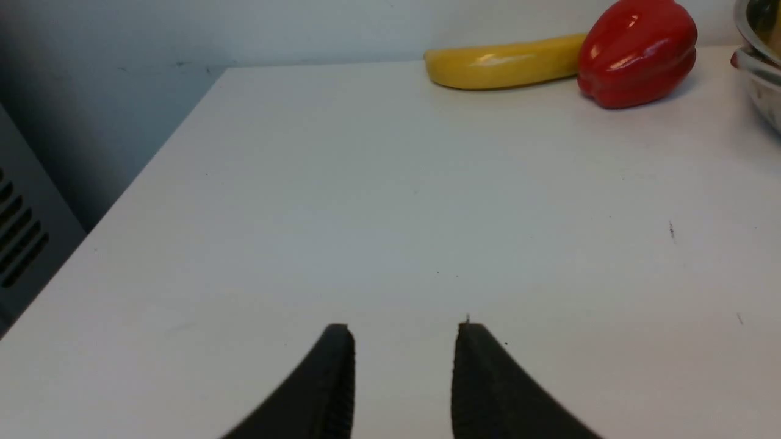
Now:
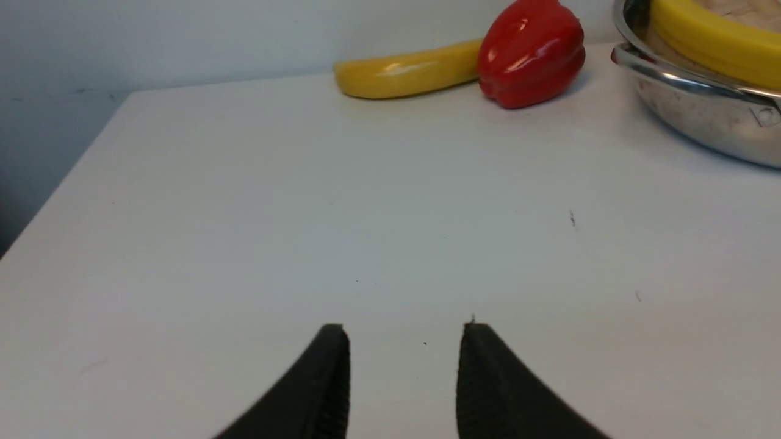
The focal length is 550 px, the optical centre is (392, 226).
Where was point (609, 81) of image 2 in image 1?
[719, 86]
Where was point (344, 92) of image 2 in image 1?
[434, 81]
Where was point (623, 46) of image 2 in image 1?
[746, 50]
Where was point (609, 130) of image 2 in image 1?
[717, 138]
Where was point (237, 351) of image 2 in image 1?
[315, 329]
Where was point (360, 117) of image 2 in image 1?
[449, 107]
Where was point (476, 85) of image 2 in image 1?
[573, 82]
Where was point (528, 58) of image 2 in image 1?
[634, 57]
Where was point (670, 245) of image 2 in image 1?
[780, 268]
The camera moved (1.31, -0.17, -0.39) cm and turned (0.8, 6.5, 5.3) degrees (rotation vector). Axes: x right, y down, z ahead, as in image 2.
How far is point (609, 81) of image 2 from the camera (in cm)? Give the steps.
In image 1: (719, 86)
Lens distortion: small
Without the rotation = (719, 86) rotated by (-0.8, -6.5, -5.3) degrees = (626, 77)
Shift in x = 626 - 609 = 17 px
Pixels from centre = 626 - 392 = 234 px
Depth = (focal length * move right - pixels from centre * move ahead) / shift = (550 * 1.31 - 234 * (-0.39)) / 17 = (720.5 - (-91.26)) / 17 = 811.76 / 17 = 47.8 cm
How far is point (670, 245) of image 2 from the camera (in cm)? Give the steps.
In image 1: (780, 268)
Lens distortion: small
Without the rotation = (780, 268) rotated by (-0.8, -6.5, -5.3) degrees = (696, 242)
Shift in x = 696 - 670 = 26 px
Pixels from centre = 696 - 392 = 304 px
Depth = (focal length * move right - pixels from centre * move ahead) / shift = (550 * 1.31 - 304 * (-0.39)) / 26 = (720.5 - (-118.56)) / 26 = 839.06 / 26 = 32.3 cm
